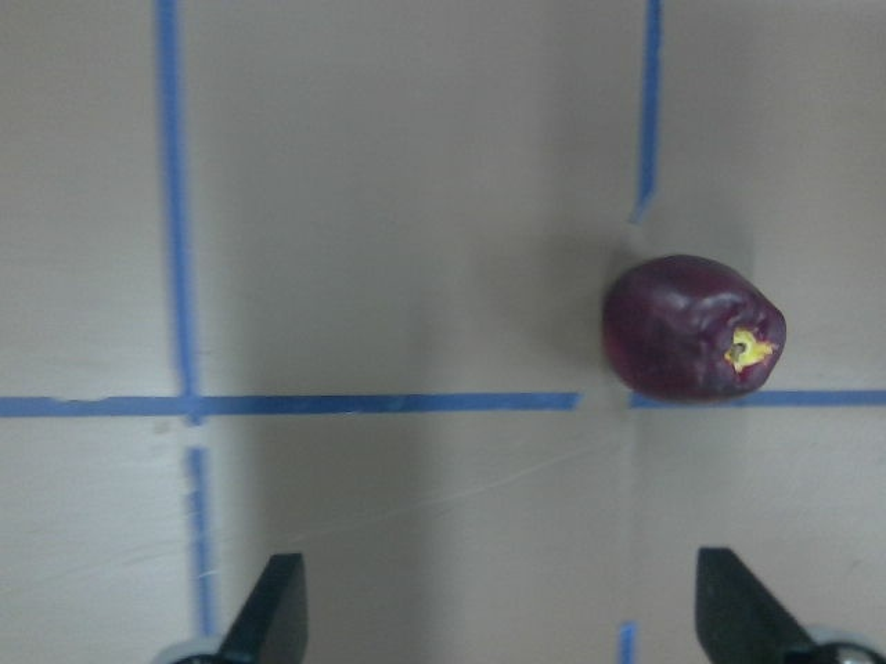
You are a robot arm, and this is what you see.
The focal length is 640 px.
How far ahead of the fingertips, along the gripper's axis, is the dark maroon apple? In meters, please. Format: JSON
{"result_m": 0.135}
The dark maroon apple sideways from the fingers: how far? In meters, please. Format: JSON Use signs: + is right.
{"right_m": 0.096}
